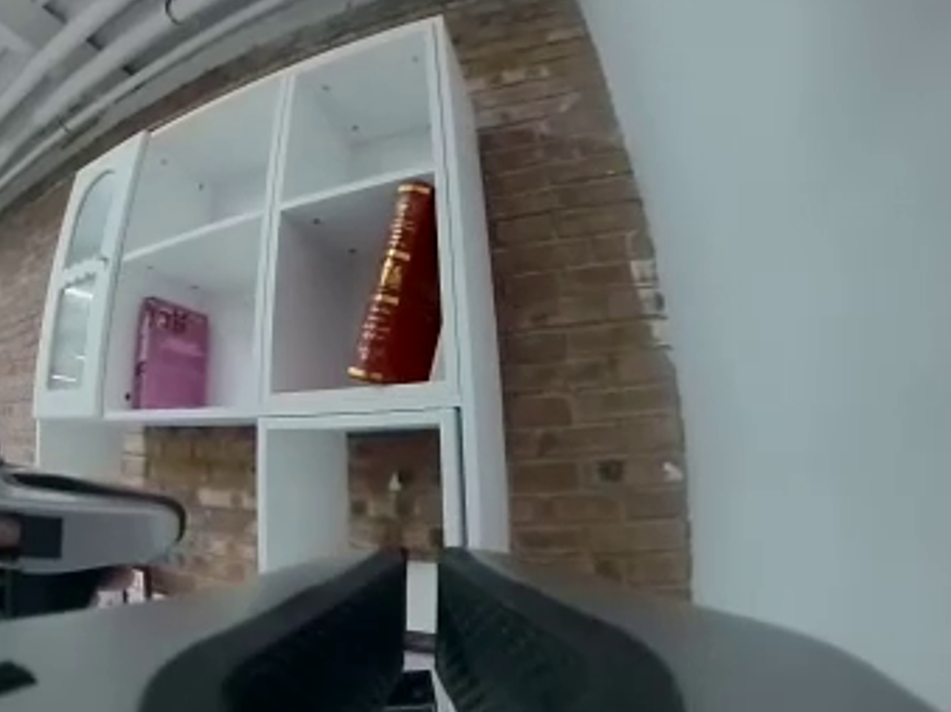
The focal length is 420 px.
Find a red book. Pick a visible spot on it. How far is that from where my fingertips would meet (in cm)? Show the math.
Where the fingertips would meet: at (397, 551), depth ≈ 10.7 cm
Red book: at (399, 287), depth ≈ 52.3 cm
Ahead = object depth - fingertip depth = 52.3 - 10.7 = 41.6 cm
Right of the fingertips ≈ -2.3 cm
Down from the fingertips ≈ -13.4 cm
Distance = √(ahead² + right² + down²) = √(41.6² + (-2.3)² + (-13.4)²) = 43.8 cm
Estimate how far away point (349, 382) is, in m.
0.79
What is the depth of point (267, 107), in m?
0.77
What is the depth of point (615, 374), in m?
0.71
